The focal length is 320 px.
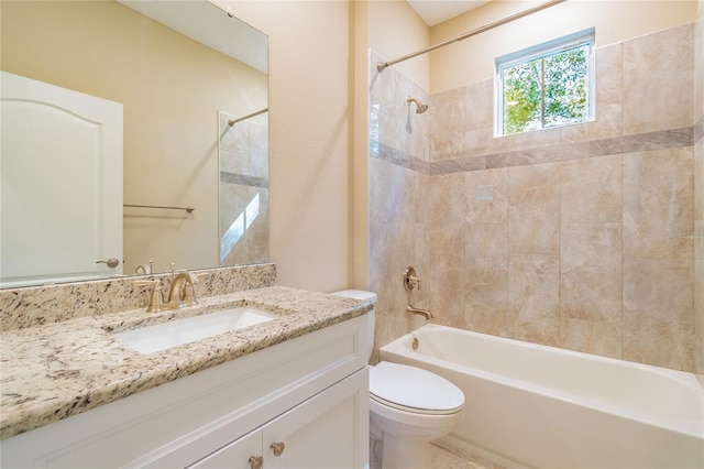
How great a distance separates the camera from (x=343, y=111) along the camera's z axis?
1867 millimetres

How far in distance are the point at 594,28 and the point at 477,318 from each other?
202cm

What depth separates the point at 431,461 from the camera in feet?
5.66

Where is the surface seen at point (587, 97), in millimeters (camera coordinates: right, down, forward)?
(1516, -880, 2027)

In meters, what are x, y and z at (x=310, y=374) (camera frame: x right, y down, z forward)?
(-0.11, 0.38, 0.85)

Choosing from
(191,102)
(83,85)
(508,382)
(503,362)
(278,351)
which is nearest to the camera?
(278,351)

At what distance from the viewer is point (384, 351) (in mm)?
1961

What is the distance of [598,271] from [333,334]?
1.86 m

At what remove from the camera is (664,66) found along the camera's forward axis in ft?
5.71

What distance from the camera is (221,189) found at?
1280 mm

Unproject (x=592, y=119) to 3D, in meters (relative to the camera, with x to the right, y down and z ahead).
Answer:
(1.50, -0.72, 1.97)

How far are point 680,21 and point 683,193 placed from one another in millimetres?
925

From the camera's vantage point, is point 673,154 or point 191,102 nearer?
point 191,102

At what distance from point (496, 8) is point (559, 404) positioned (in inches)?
99.7

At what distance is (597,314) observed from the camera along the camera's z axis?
193cm

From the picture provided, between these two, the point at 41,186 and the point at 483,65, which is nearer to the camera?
the point at 41,186

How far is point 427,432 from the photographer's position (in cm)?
135

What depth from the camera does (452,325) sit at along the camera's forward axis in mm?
2467

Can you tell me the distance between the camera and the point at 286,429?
0.77 meters

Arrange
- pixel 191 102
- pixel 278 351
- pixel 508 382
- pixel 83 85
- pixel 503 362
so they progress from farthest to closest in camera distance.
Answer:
pixel 503 362, pixel 508 382, pixel 191 102, pixel 83 85, pixel 278 351

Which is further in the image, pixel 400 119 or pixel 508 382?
pixel 400 119

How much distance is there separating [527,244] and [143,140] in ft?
7.33

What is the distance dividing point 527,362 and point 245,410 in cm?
201
